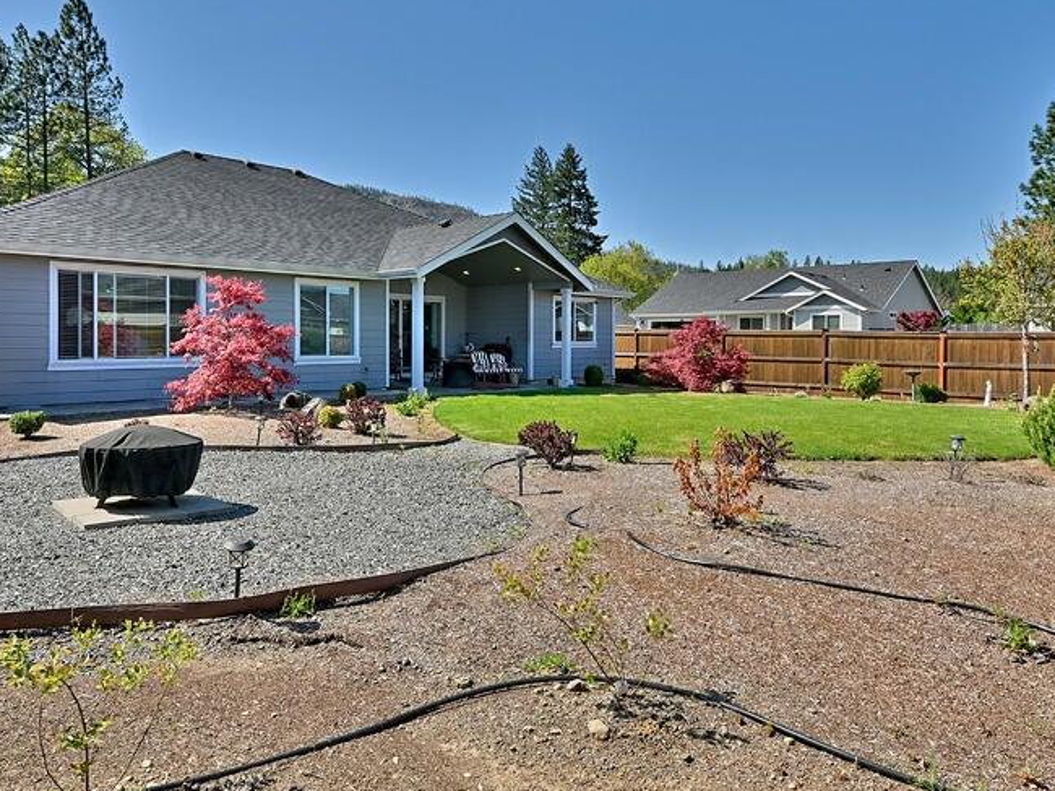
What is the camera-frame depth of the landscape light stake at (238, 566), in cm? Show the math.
Edge pixels: (233, 538), (241, 598)
True span across the view ≈ 27.2 cm
Span in the image = sqrt((241 - 233)^2 + (598 - 538)^2) = 61 px
Focal length ≈ 770 px
Depth = focal length * true span / span in the image = 770 * 27.2 / 61 = 343.3 cm
